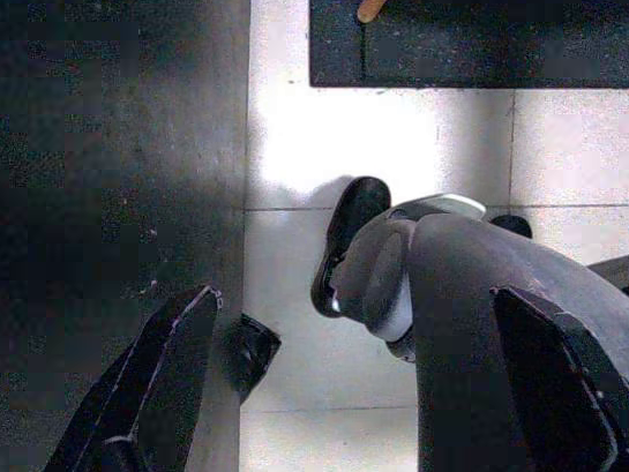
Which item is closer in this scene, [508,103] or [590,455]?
[590,455]

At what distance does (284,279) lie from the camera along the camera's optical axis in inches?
27.01

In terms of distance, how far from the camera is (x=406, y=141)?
648 mm

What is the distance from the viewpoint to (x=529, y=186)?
0.66m

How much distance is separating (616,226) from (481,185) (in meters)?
0.21

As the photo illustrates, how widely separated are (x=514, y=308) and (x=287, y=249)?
0.58m

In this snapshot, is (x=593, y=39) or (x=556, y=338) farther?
(x=593, y=39)

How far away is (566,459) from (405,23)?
0.61m

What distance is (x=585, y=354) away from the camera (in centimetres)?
7.9

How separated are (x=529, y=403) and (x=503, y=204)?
62.3cm

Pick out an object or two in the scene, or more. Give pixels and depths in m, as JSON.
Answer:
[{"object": "tiled floor", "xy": [346, 140], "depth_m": 0.646}]

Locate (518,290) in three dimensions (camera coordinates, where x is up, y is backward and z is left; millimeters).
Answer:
(-12, -103, -46)

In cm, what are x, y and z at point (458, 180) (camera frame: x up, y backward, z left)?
(7.8, -65.9, -20.3)

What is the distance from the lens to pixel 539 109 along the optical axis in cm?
64.4

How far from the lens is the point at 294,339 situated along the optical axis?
0.70m

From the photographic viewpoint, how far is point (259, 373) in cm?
69.6

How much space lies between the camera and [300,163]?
0.65 metres
